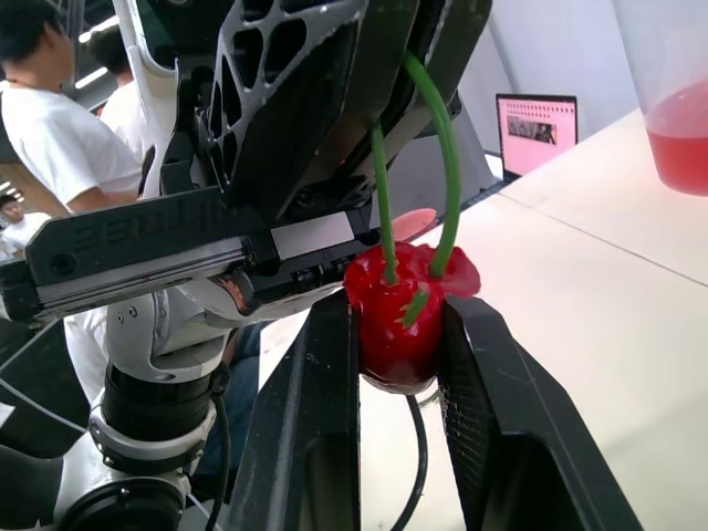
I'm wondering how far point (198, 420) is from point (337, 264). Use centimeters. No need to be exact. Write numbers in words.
eighteen centimetres
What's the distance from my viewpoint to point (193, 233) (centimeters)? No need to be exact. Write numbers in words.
nine centimetres
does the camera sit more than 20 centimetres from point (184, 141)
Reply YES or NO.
NO
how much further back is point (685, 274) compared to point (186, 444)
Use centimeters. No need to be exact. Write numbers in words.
ten centimetres
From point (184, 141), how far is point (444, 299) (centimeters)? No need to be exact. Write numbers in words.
seven centimetres
